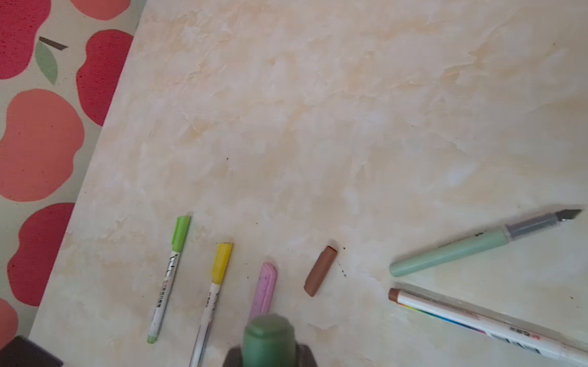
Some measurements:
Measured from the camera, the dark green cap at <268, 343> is 7.8 cm away.
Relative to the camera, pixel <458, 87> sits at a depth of 28.8 cm.
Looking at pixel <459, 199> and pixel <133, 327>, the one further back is pixel <133, 327>.
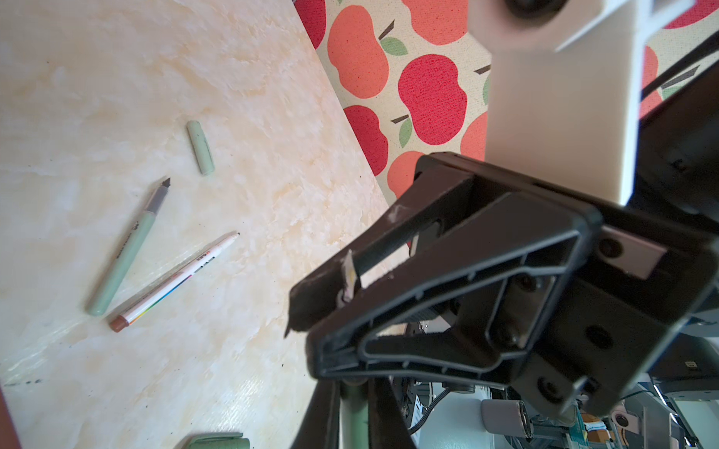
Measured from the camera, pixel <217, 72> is 33.7 cm away.
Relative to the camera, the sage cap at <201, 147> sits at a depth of 28.0 cm.
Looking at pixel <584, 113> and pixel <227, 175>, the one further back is pixel <227, 175>.
